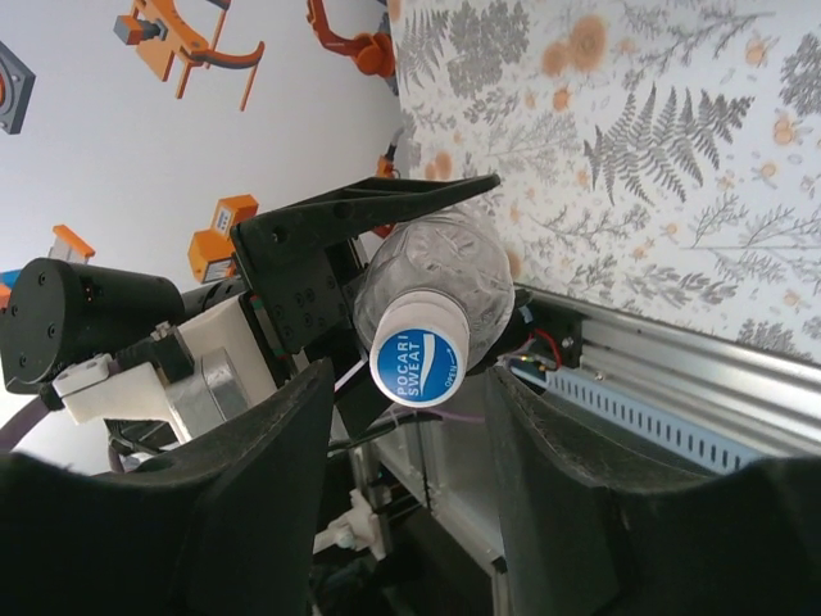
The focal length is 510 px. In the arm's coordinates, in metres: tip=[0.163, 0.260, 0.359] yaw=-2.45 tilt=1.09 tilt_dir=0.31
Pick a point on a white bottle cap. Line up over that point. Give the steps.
White bottle cap: pixel (420, 347)
Where the gripper would land: (407, 370)
Gap right in the image ~ 0.000 m
Gap up in the image ~ 0.006 m
Image right, in the arm's axes = (cos(yaw), sin(yaw)) = (cos(-2.45), sin(-2.45)) = (-0.770, -0.638)
Image up, in the arm's axes = (-sin(yaw), cos(yaw)) = (0.638, -0.770)
Move = gap right * image right + gap up * image up = 0.000 * (-0.770, -0.638) + 0.006 * (0.638, -0.770) = (0.004, -0.005) m
Target = tip + move = (0.163, 0.260) + (0.004, -0.005) = (0.167, 0.255) m
Length of the move = sqrt(0.004**2 + (-0.005)**2) = 0.006 m
Lined up to begin with (within 0.02 m)? 0.006 < 0.02, so yes
